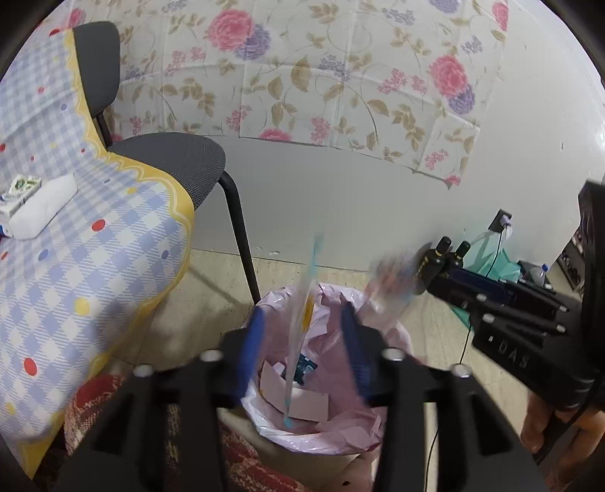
Which sits closer to the camera, the grey chair at (178, 159) or pixel (343, 91), in this frame? Answer: The grey chair at (178, 159).
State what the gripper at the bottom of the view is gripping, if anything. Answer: Nothing clearly; its jaws look open.
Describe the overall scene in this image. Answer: A black gripper is positioned above a bin lined with a pale pink plastic bag that has some rubbish in it. To the left are a dark grey chair and a blue-and-white checked cloth with a yellow border and coloured dots. A floral cloth hangs on the wall behind, and another black gripper-like device is held by a hand on the right.
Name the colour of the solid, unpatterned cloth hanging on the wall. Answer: It isn't plain; it has a floral pattern.
